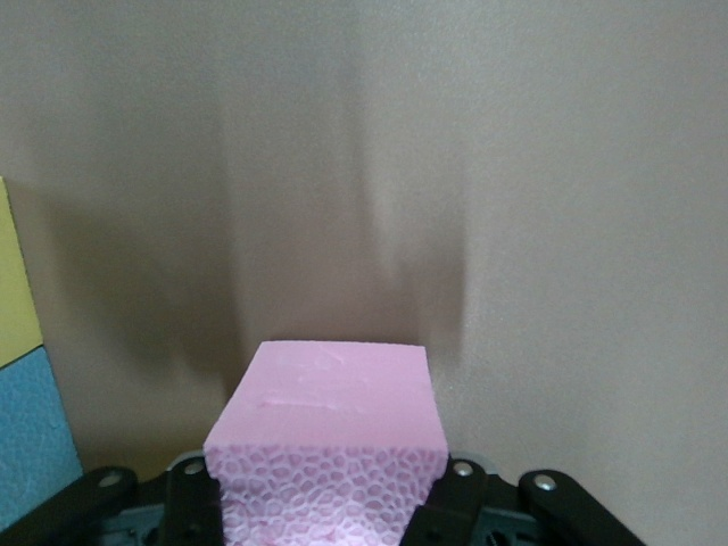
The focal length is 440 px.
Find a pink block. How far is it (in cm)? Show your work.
Location: (327, 448)
Edges: (205, 443), (446, 443)
Size in the image = 446 − 205 = 241 px
Physical size ≈ 5.7 cm
Depth = focal length × physical size / size in the image = 440 × 5.7 / 241 = 10.4 cm
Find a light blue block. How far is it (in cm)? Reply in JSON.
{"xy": [39, 457], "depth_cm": 15.4}
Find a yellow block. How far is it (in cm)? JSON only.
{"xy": [18, 321], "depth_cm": 14.9}
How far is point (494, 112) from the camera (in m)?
0.145
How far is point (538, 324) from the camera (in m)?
0.163
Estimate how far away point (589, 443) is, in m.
0.176
